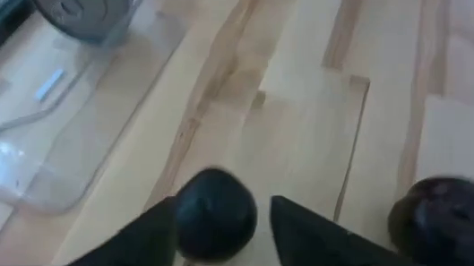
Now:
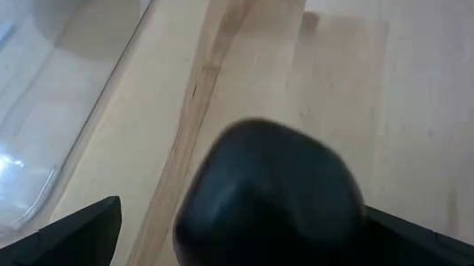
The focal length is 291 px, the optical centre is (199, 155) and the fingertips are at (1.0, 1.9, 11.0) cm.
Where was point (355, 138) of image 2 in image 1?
[272, 174]
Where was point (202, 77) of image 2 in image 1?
[188, 126]
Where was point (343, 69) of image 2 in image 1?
[274, 132]
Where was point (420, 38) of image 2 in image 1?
[322, 117]
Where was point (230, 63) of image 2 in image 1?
[206, 119]
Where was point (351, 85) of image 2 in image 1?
[276, 143]
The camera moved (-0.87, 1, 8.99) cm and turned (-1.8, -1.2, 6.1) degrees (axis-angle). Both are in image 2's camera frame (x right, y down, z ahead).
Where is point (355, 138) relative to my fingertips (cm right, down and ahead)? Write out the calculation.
Same point in image 1: (272, 174)
Lens distortion: small
Corrected for the turn = (272, 174) rotated by (1.8, 1.2, -6.1) degrees = (280, 157)
Shift in x = 280 - 355 = -75 px
Pixels from centre = 280 - 199 = 81 px
Depth = (focal length * move right - pixels from centre * move ahead) / shift = (291 * (-0.87) - 81 * 8.99) / (-75) = (-253.17 - 728.19) / (-75) = -981.36 / (-75) = 13.1 cm
Right of the camera = (x - centre x) * depth / focal length = (355 - 199) * 13.1 / 291 = 7.0 cm
Down from the camera = (y - centre y) * depth / focal length = (138 - 155) * 13.1 / 291 = -0.8 cm
From the fingertips = (right, down, depth) - fingertips = (7.0, -0.8, 13.1) - (1.0, 1.9, 11.0) = (6.0, -2.7, 2.1) cm
If I closed now, would that point be between the fingertips? no
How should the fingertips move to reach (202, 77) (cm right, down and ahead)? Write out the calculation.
Same point in image 1: (188, 126)
Lens distortion: small
Corrected for the turn = (188, 126) rotated by (1.8, 1.2, -6.1) degrees = (191, 118)
Shift in y = 118 - 77 = 41 px
Pixels from centre = 118 - 155 = -37 px
Depth = (focal length * move down - pixels from centre * move ahead) / shift = (291 * 1 - (-37) * 8.99) / 41 = (291 - (-332.63)) / 41 = 623.63 / 41 = 15.2 cm
Right of the camera = (x - centre x) * depth / focal length = (202 - 199) * 15.2 / 291 = 0.2 cm
Down from the camera = (y - centre y) * depth / focal length = (77 - 155) * 15.2 / 291 = -4.1 cm
From the fingertips = (right, down, depth) - fingertips = (0.2, -4.1, 15.2) - (1.0, 1.9, 11.0) = (-0.8, -6.0, 4.2) cm
If I closed now, would that point be between the fingertips? no
